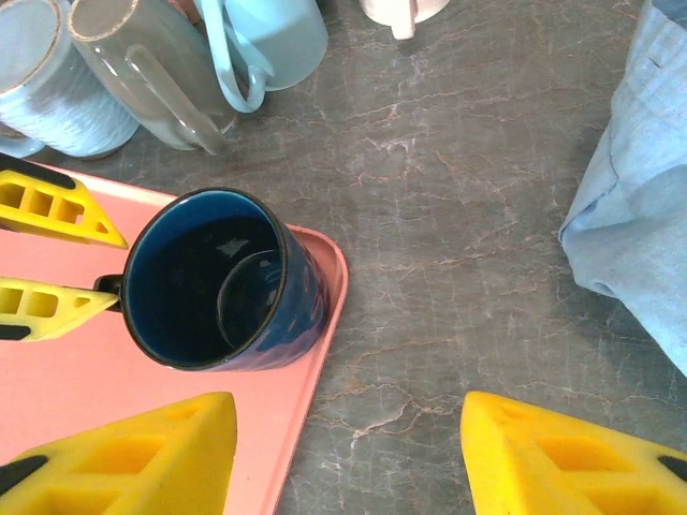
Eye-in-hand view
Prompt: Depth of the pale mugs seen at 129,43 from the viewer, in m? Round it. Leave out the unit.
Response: 0.25

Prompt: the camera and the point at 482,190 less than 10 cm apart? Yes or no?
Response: No.

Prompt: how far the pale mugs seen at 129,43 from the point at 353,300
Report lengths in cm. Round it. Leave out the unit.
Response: 21

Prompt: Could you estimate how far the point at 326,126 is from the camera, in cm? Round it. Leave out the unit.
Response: 31

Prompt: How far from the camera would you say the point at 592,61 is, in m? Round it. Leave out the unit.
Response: 0.28

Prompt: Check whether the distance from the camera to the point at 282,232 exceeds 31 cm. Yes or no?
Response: No.

